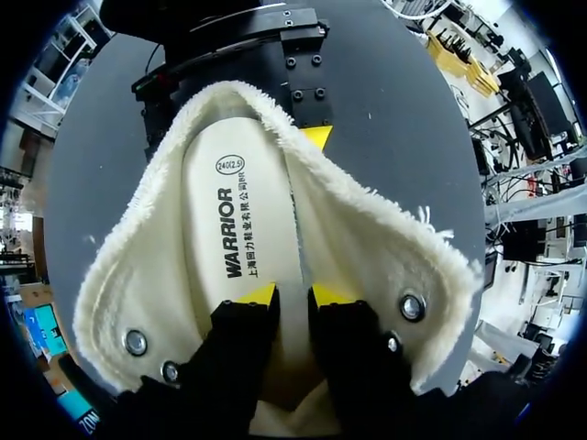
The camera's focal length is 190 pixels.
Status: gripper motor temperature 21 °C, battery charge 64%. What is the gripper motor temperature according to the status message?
The gripper motor temperature is 21 °C.
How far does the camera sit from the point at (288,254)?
Roughly 103 millimetres.
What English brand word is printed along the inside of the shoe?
WARRIOR
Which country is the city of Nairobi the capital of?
Nairobi is the capital of Kenya.
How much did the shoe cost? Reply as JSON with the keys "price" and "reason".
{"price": null, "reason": "The photo doesn't show what the shoe cost."}
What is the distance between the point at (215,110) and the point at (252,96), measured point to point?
Roughly 26 millimetres.
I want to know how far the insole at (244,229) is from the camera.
Roughly 103 millimetres.
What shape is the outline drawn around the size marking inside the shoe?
An oval
